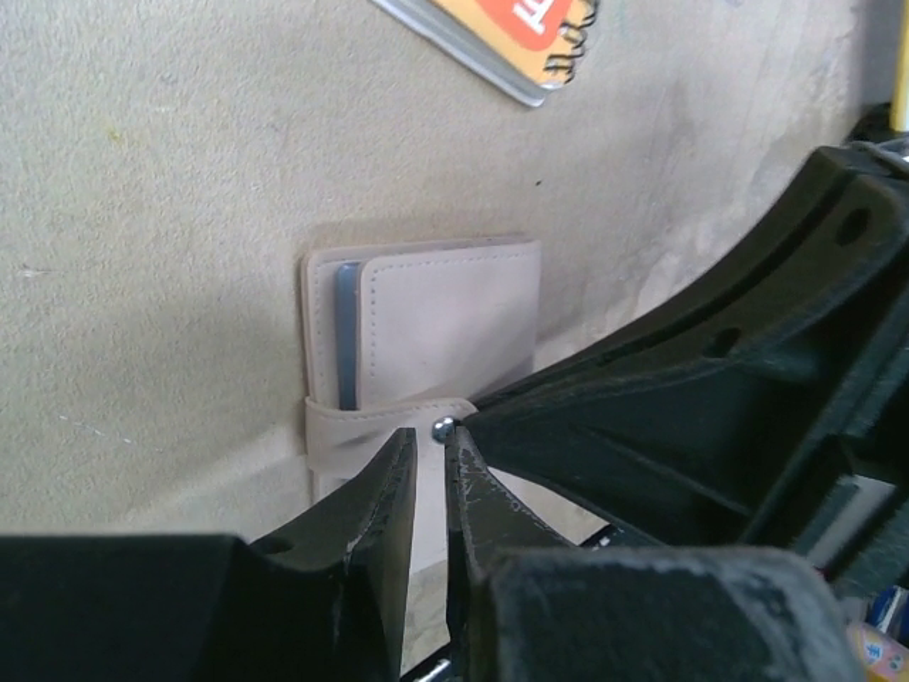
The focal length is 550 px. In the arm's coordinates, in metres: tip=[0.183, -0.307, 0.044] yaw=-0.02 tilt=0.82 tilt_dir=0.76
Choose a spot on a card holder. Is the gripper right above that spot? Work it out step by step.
Card holder: at (446, 309)
Where the gripper would land: (403, 421)
Gap right in the image ~ 0.016 m
Gap up in the image ~ 0.030 m
Image right, in the arm's axes = (cos(yaw), sin(yaw)) = (cos(-0.02), sin(-0.02)) = (1.000, -0.020)
Image up, in the arm's axes = (-sin(yaw), cos(yaw)) = (0.020, 1.000)
Move = gap right * image right + gap up * image up = 0.016 * (1.000, -0.020) + 0.030 * (0.020, 1.000) = (0.017, 0.030) m
Target = tip + move = (0.183, -0.307) + (0.017, 0.030) = (0.200, -0.277) m
Length of the move = sqrt(0.017**2 + 0.030**2) = 0.034 m
Lined up (within 0.02 m)? 0.034 >= 0.02, so no
